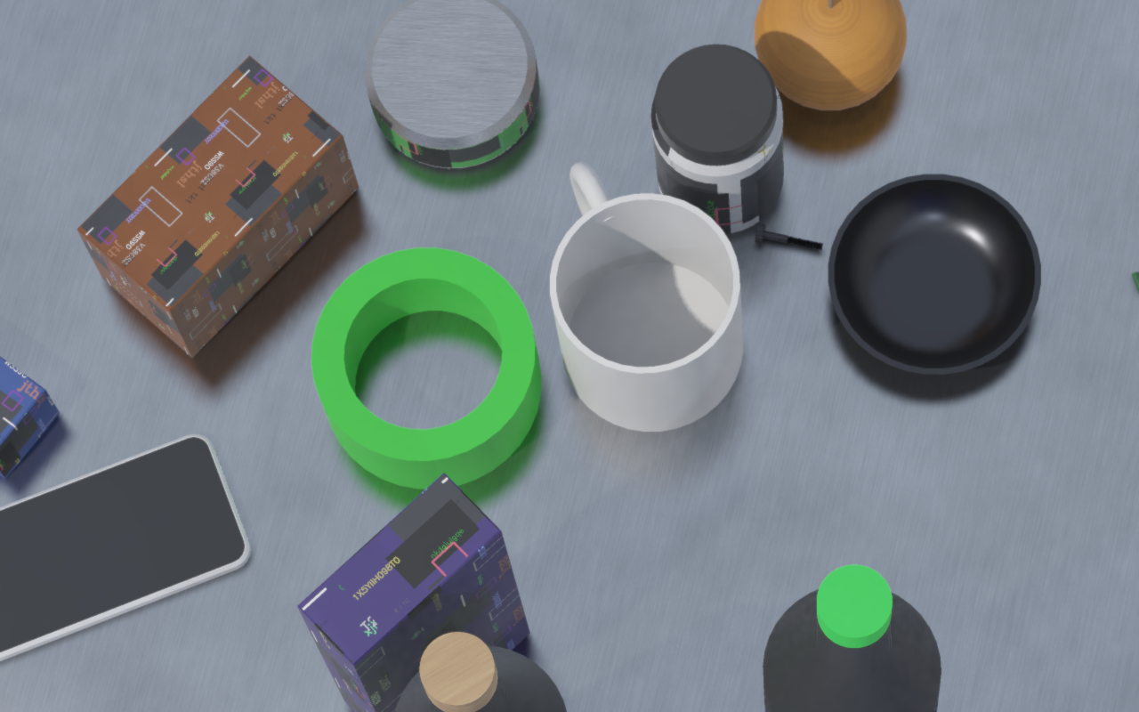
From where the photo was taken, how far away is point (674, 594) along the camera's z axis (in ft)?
6.166

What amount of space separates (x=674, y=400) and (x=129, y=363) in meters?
0.276

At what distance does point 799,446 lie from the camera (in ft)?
6.229

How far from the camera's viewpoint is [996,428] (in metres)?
1.896

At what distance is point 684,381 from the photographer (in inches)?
72.49

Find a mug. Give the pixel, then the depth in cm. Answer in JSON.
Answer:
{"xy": [646, 307], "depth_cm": 192.1}

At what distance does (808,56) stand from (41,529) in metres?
0.436

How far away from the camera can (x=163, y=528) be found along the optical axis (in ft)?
6.221

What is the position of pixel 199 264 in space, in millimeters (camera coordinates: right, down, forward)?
(-176, -43, 1869)

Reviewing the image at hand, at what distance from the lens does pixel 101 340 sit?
1937mm

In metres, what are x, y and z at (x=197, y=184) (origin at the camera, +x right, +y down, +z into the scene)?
(-0.178, -0.082, 1.881)

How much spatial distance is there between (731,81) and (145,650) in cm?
39.1

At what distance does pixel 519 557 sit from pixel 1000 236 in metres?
0.282

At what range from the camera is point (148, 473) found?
1905 mm

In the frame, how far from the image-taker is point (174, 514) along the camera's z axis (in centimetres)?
189.8

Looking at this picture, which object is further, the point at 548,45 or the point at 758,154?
the point at 548,45

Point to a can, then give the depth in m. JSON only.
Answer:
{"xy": [452, 80], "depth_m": 1.931}
